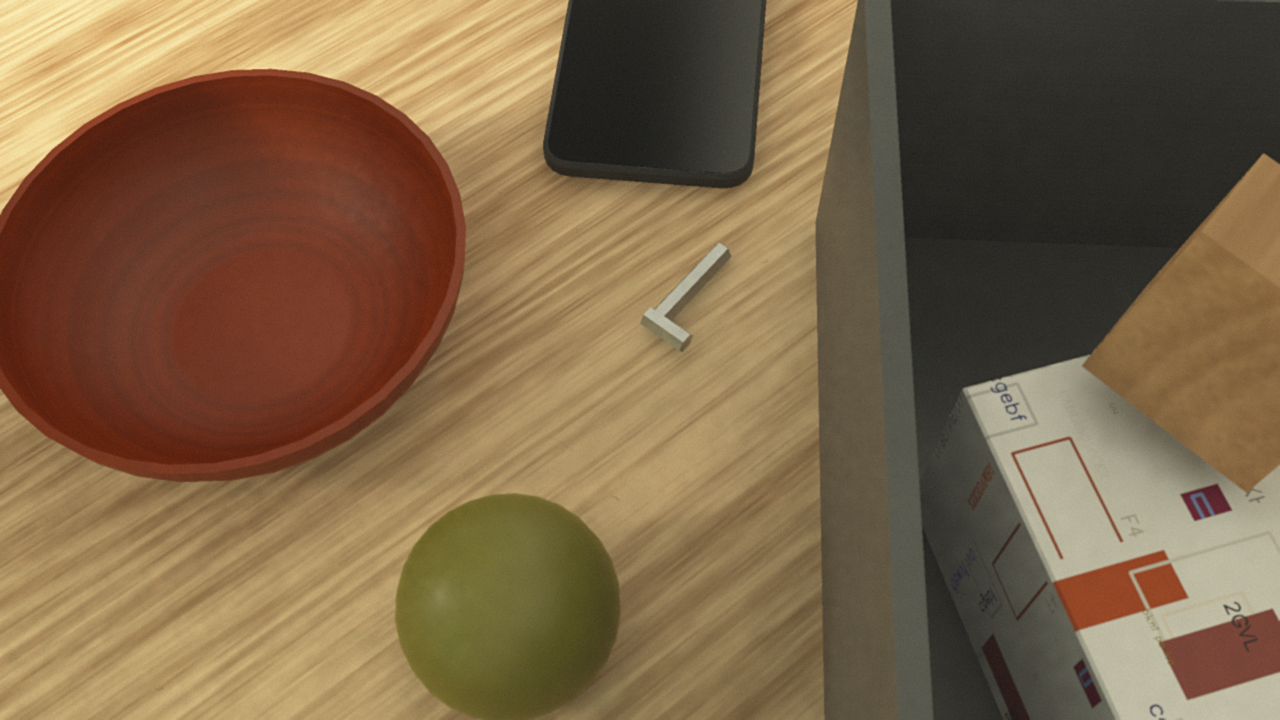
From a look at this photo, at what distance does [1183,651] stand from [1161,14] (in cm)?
17.3

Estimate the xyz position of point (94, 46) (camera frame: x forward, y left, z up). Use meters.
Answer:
(0.500, 0.216, 0.124)

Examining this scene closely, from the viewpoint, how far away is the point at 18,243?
406mm

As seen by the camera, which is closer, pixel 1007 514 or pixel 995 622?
pixel 1007 514

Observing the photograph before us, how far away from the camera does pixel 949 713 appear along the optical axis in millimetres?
367

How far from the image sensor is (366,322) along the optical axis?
43.1 cm

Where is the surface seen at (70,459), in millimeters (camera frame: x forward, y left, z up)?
(412, 186, -32)

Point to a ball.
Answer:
[507,607]

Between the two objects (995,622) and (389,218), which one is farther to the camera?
(389,218)

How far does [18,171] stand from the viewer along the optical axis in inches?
18.51

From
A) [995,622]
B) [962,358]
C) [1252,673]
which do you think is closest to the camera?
[1252,673]

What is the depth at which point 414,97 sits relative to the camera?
486 millimetres

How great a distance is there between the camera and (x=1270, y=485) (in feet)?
1.041

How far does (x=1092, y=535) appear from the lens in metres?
0.311

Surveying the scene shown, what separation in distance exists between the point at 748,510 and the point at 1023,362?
10.7 centimetres

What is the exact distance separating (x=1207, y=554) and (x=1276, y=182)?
0.300 ft

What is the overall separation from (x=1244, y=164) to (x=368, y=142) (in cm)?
28.9

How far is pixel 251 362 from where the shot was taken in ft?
1.394
